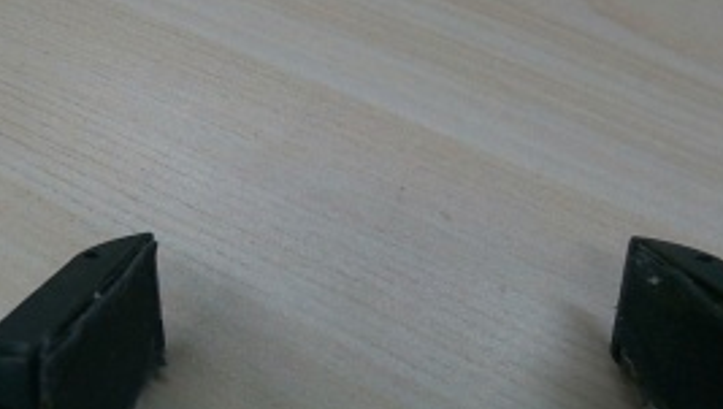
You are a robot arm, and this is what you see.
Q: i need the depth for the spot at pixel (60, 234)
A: It's 11.1 centimeters away.
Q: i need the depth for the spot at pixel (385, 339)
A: It's 10.4 centimeters away.
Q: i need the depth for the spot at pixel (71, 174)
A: It's 11.9 centimeters away.
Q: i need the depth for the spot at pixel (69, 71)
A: It's 13.3 centimeters away.
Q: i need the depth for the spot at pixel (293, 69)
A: It's 13.6 centimeters away.
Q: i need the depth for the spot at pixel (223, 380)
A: It's 9.9 centimeters away.
